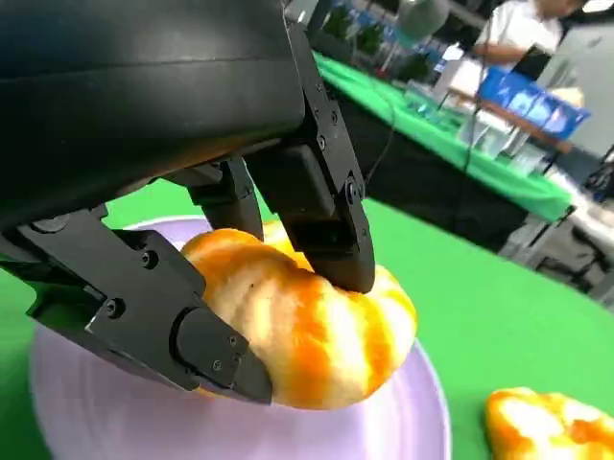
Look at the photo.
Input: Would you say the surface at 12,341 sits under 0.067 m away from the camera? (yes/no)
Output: No
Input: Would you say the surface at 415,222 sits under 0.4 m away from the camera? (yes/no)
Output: No
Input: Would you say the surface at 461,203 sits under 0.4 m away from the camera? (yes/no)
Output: No
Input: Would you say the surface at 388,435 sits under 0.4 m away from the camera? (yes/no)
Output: Yes
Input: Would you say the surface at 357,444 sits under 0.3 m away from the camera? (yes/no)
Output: Yes
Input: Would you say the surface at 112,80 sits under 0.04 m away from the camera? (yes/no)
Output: No
